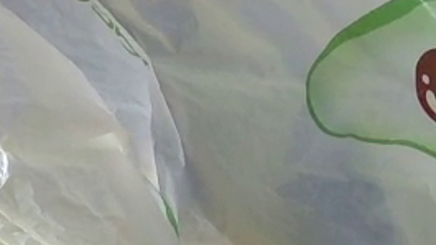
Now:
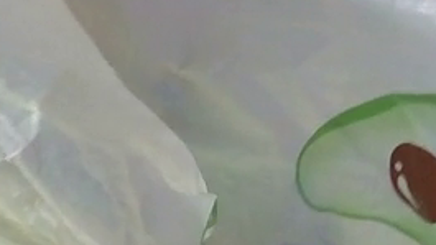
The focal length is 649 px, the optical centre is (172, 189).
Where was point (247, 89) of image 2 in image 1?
out of view
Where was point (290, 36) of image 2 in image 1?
out of view
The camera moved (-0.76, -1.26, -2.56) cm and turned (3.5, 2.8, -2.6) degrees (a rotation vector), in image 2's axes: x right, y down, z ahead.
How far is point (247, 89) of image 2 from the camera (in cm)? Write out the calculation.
Match in image 1: out of view, so can't triangulate
Depth by eye ≈ 23.6 cm
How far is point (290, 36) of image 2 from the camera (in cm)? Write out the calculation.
Match in image 1: out of view, so can't triangulate
Depth by eye ≈ 22.4 cm
